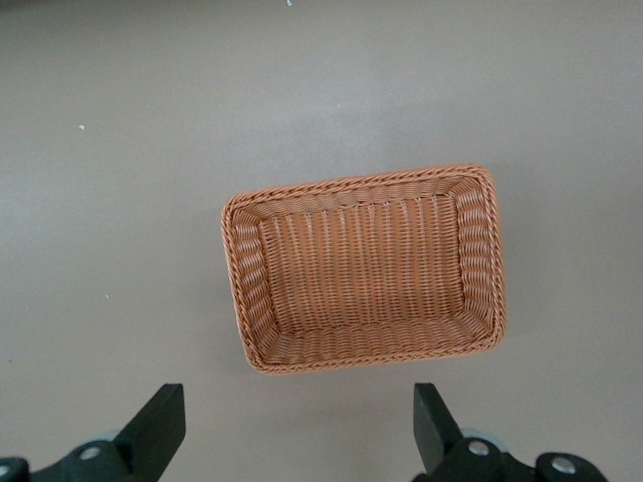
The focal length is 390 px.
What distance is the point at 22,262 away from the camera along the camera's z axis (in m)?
0.581

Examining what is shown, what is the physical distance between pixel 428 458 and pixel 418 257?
17.35 inches

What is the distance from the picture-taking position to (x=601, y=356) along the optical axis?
0.569 m

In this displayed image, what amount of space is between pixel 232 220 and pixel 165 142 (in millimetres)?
166

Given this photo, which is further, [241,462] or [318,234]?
[241,462]

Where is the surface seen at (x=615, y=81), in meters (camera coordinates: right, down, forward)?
(0.385, -0.217, 0.512)

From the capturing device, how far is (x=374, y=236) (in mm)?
551

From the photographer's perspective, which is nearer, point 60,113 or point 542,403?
point 60,113

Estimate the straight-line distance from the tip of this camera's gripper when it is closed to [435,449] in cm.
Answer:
6.3

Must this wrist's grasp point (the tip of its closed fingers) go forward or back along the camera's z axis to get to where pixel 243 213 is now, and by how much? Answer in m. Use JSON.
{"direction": "forward", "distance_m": 0.344}

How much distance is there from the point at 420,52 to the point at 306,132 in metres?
0.183

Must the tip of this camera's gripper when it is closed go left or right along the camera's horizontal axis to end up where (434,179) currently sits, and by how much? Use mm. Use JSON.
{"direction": "right", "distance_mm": 151}

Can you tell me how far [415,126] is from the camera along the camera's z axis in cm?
53.0

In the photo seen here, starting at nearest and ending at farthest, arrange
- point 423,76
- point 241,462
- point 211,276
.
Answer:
point 423,76, point 211,276, point 241,462

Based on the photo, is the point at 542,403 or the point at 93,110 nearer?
the point at 93,110

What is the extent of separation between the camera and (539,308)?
0.562 meters

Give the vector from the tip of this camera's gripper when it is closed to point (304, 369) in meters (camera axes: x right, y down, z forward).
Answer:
(-0.016, 0.101, 0.350)

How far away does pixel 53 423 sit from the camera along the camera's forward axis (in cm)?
62.0

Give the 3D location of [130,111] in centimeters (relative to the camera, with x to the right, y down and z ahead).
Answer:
(-27.2, -18.7, 54.1)

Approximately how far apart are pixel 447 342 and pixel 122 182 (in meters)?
0.507

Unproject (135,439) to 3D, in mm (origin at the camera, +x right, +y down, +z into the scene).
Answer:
(-56, 58, 114)

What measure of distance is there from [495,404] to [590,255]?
25.8 cm

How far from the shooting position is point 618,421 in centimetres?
58.2

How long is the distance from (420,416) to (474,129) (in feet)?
1.567

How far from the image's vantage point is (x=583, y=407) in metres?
0.579

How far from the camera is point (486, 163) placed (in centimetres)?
53.4

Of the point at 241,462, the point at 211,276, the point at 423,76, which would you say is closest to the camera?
the point at 423,76
